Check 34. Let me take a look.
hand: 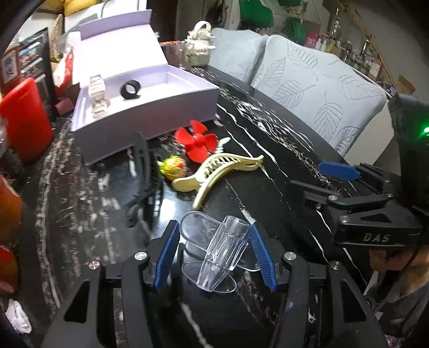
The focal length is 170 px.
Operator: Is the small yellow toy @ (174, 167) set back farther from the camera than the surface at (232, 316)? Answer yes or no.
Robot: Yes.
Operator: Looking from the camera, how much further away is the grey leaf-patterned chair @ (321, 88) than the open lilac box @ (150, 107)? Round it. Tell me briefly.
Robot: About 17 centimetres further away.
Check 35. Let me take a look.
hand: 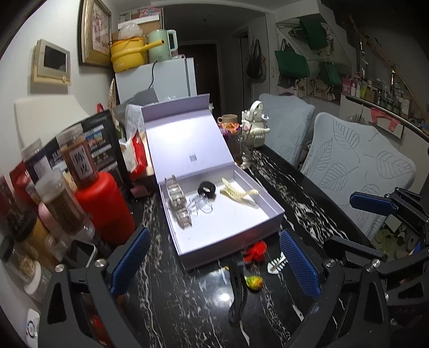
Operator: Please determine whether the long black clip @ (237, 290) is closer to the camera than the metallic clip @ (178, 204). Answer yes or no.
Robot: Yes.
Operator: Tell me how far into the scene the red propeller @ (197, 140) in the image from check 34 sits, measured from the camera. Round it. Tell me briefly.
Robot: Looks like 18 centimetres.
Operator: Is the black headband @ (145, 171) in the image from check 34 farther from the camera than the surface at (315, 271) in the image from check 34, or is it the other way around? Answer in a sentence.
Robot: The more distant is the black headband @ (145, 171) in the image from check 34.
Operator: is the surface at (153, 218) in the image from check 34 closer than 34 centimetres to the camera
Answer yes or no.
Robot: Yes.
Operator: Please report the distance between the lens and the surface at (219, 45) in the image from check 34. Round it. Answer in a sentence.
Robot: The depth is 71 centimetres.
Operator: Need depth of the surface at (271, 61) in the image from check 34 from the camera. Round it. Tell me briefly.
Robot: Maybe 43 centimetres.
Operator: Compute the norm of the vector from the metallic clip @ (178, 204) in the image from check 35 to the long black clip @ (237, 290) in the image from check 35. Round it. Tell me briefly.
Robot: Approximately 23 centimetres.
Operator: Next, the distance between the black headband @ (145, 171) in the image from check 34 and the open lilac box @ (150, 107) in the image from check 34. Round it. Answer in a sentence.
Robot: It's about 9 centimetres.
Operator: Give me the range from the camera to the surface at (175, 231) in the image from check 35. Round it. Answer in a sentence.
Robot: It's 35 centimetres away.
